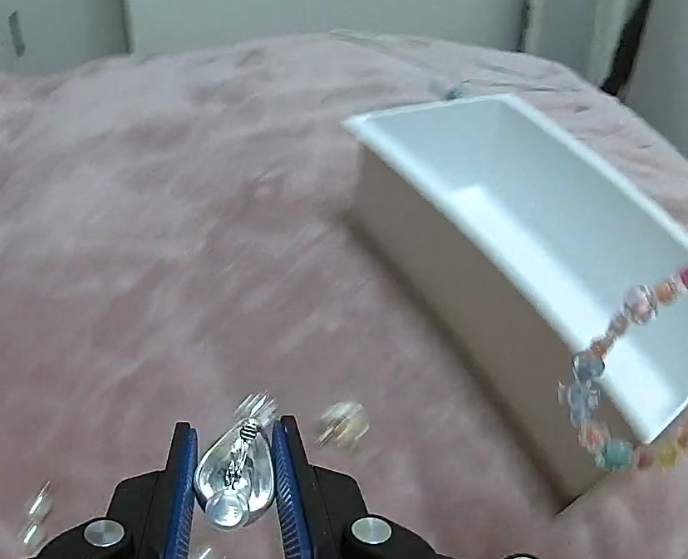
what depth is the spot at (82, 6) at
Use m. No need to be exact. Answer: 1.16m, roughly.
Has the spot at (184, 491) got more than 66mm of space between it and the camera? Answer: yes
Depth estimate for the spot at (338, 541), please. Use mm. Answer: Close to 78mm.
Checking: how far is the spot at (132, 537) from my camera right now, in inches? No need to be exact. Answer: It's about 3in away.
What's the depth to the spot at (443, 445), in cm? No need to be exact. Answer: It's roughly 29cm from the lens.
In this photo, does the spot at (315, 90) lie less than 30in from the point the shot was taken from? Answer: yes
